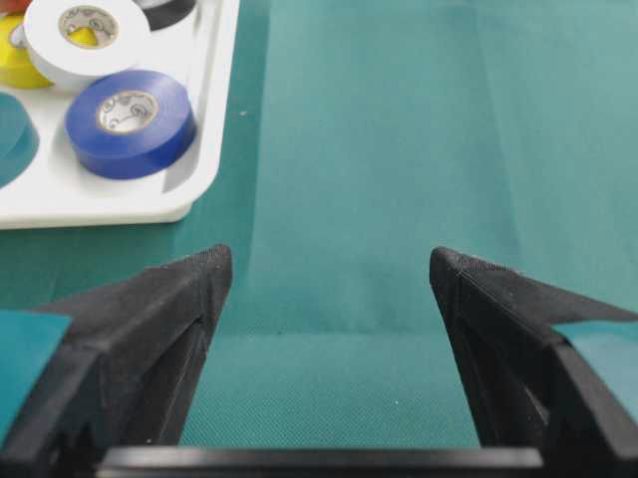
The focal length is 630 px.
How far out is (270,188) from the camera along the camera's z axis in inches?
14.32

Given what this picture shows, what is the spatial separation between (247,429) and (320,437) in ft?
0.106

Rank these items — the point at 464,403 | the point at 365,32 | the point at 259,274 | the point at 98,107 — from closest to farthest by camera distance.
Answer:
the point at 464,403 → the point at 259,274 → the point at 98,107 → the point at 365,32

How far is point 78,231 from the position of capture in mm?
354

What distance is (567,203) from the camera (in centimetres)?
34.2

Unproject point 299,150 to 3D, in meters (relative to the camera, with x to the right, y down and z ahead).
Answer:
(-0.005, -0.050, 0.381)

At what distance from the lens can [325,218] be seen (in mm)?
348

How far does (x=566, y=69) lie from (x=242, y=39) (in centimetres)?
21.9

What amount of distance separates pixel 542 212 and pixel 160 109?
227 millimetres

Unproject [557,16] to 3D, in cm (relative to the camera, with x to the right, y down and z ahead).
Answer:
(17.4, -15.3, 44.0)

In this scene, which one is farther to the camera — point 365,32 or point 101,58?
point 365,32

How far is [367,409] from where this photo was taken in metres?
0.281

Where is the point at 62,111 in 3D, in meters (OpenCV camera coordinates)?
(-0.160, -0.081, 0.413)

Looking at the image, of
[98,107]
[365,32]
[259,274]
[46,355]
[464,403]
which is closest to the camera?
[46,355]

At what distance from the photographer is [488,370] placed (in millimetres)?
126

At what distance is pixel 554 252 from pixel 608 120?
108 mm

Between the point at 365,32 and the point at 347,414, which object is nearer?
the point at 347,414

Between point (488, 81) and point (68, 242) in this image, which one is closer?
point (68, 242)

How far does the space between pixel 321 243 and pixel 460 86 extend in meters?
0.150

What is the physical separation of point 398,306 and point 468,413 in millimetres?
61

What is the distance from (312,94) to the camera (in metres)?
0.410

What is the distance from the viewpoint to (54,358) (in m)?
0.076

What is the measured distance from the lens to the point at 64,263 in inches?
13.43
